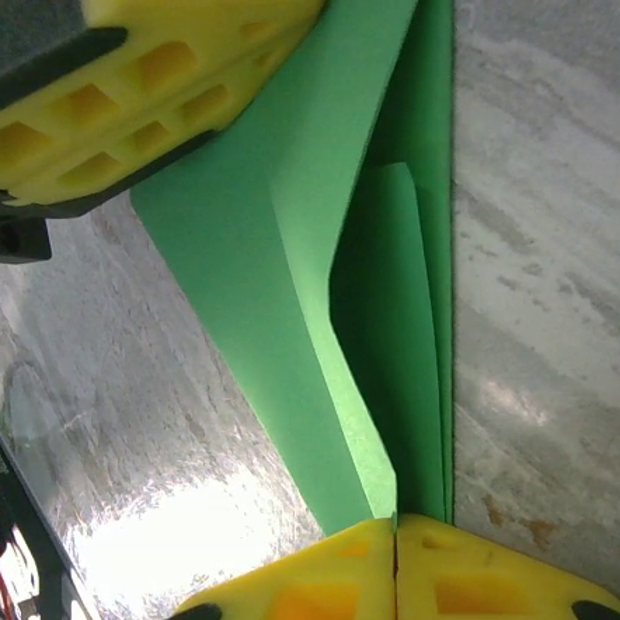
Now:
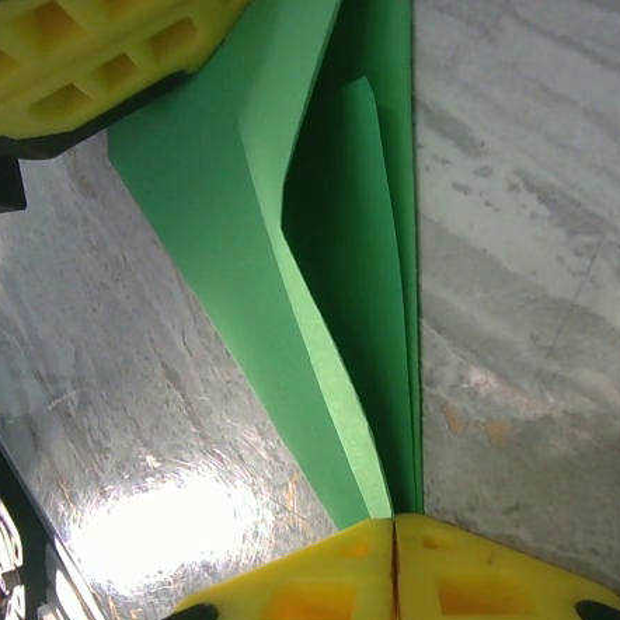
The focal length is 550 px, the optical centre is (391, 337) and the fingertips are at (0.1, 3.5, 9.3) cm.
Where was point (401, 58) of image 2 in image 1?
[441, 141]
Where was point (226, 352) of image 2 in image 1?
[252, 414]
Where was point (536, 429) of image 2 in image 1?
[585, 535]
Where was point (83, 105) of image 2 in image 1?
[112, 169]
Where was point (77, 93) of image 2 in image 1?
[108, 159]
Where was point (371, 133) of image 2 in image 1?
[409, 216]
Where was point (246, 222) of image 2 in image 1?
[276, 290]
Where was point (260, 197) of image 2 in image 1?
[293, 268]
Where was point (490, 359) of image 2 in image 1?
[536, 459]
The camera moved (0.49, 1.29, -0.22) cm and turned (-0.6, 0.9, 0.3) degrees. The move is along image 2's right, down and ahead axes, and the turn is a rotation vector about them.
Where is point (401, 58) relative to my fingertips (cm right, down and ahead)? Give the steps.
Same point in image 1: (441, 141)
Lens distortion: small
Corrected for the turn = (441, 141) rotated by (0.6, -0.9, -0.3) degrees = (431, 135)
Shift in y = 135 - 58 = 77 px
Pixels from centre = 135 - 337 = -202 px
Depth = (focal length * move down - pixels from centre * move ahead) / shift = (550 * 1.29 - (-202) * (-0.22)) / 77 = (709.5 - 44.44) / 77 = 665.06 / 77 = 8.6 cm
Right of the camera = (x - centre x) * depth / focal length = (401 - 391) * 8.6 / 550 = 0.2 cm
Down from the camera = (y - centre y) * depth / focal length = (58 - 337) * 8.6 / 550 = -4.4 cm
Offset = (right, down, depth) - fingertips = (0.2, -4.4, 8.6) - (0.1, 3.5, 9.3) = (0.1, -7.9, -0.7) cm
Between the fingers? no
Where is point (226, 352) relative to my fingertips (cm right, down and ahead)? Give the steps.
Same point in image 1: (252, 414)
Lens distortion: small
Corrected for the turn = (252, 414) rotated by (0.6, -0.9, -0.3) degrees = (243, 409)
Shift in y = 409 - 352 = 57 px
Pixels from centre = 409 - 337 = 72 px
Depth = (focal length * move down - pixels from centre * move ahead) / shift = (550 * 1.29 - 72 * (-0.22)) / 57 = (709.5 - (-15.84)) / 57 = 725.34 / 57 = 12.7 cm
Right of the camera = (x - centre x) * depth / focal length = (226 - 391) * 12.7 / 550 = -3.8 cm
Down from the camera = (y - centre y) * depth / focal length = (352 - 337) * 12.7 / 550 = 0.3 cm
Offset = (right, down, depth) - fingertips = (-3.8, 0.3, 12.7) - (0.1, 3.5, 9.3) = (-3.9, -3.2, 3.4) cm
Between the fingers? no
